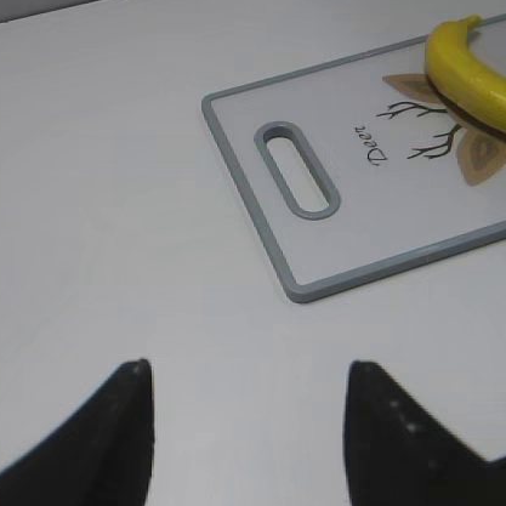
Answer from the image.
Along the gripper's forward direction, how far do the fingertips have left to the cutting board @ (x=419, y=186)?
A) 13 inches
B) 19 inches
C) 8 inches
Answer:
A
